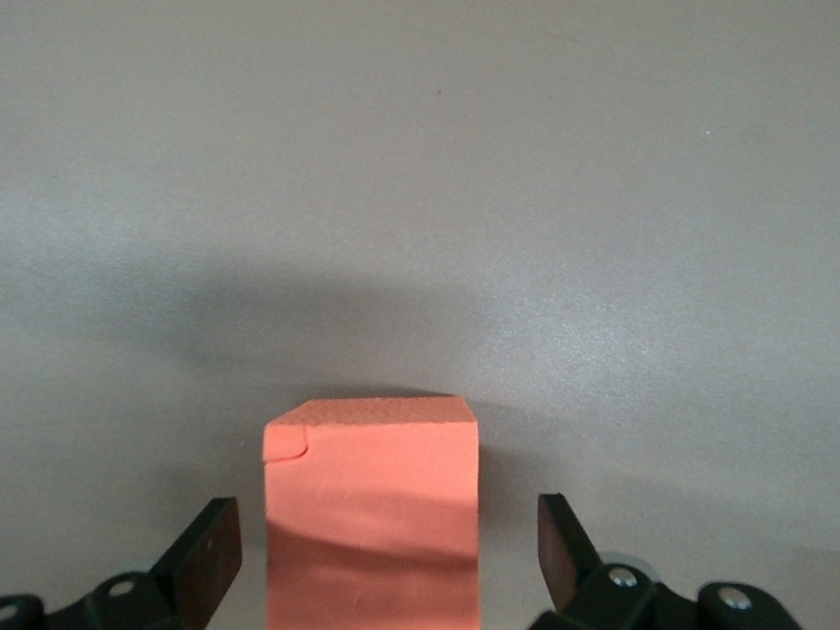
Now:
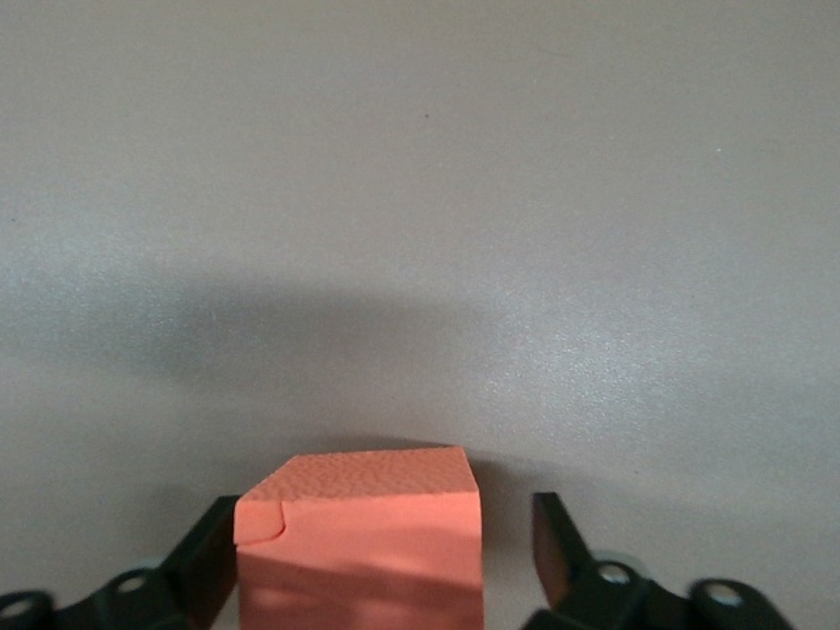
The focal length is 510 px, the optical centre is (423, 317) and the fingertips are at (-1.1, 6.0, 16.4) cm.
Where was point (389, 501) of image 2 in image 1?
[399, 428]
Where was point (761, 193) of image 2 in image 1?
[745, 174]
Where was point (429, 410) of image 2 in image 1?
[432, 370]
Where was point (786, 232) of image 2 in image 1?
[767, 211]
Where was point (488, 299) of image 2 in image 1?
[490, 264]
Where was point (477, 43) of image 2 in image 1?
[488, 25]
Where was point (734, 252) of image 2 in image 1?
[717, 228]
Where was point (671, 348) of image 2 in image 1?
[656, 314]
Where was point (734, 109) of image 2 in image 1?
[724, 94]
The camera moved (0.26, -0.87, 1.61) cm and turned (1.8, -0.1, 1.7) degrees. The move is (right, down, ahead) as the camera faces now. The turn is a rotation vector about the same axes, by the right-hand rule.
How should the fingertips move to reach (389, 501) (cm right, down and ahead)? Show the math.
Same point in image 1: (399, 428)
Lens distortion: small
Corrected for the turn = (399, 428) rotated by (-1.8, 0.1, -1.7) degrees = (403, 446)
Parallax in y = 446 − 501 = -55 px
Pixels from centre = 446 − 317 = 129 px
Depth = (focal length × move down − pixels from centre × move ahead) / parallax = (510 × (-0.87) − 129 × 1.61) / (-55) = (-443.7 − 207.69) / (-55) = -651.39 / (-55) = 11.8 cm
Right of the camera = (x − centre x) × depth / focal length = (389 − 423) × 11.8 / 510 = -0.8 cm
Down from the camera = (y − centre y) × depth / focal length = (501 − 317) × 11.8 / 510 = 4.3 cm
Offset = (right, down, depth) − fingertips = (-0.8, 4.3, 11.8) − (-1.1, 6.0, 16.4) = (0.3, -1.7, -4.6) cm
If I closed now, would that point be between the fingertips? no
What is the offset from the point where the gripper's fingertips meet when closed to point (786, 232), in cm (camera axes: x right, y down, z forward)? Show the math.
Same point in image 1: (767, 211)
Lens distortion: small
Corrected for the turn = (767, 211) rotated by (-1.8, 0.1, -1.7) degrees = (763, 217)
Parallax in x = 763 − 786 = -23 px
Pixels from centre = 763 − 423 = 340 px
Depth = (focal length × move right − pixels from centre × move ahead) / parallax = (510 × 0.26 − 340 × 1.61) / (-23) = (132.6 − 547.4) / (-23) = -414.8 / (-23) = 18.0 cm
Right of the camera ≈ 13.0 cm
Down from the camera ≈ -3.0 cm
Offset = (right, down, depth) − fingertips = (13.0, -3.0, 18.0) − (-1.1, 6.0, 16.4) = (14.1, -9.0, 1.6) cm
If I closed now, would that point be between the fingertips? no
